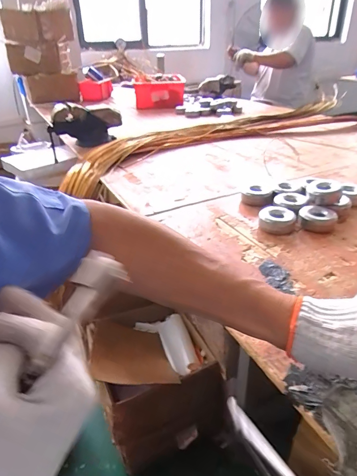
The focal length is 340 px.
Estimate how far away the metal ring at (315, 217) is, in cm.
71.7
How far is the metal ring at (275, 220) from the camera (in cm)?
72.4
